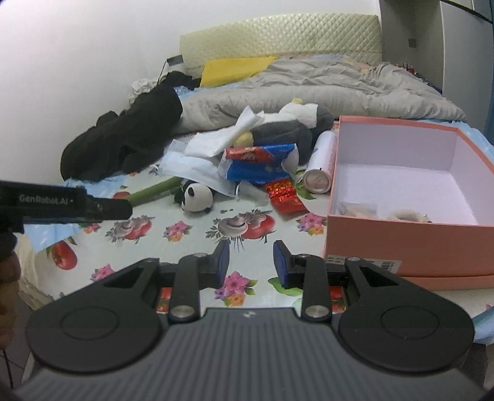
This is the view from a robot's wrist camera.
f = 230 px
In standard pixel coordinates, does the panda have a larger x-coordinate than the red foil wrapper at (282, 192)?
no
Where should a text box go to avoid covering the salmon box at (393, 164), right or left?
left
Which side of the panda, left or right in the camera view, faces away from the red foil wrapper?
left
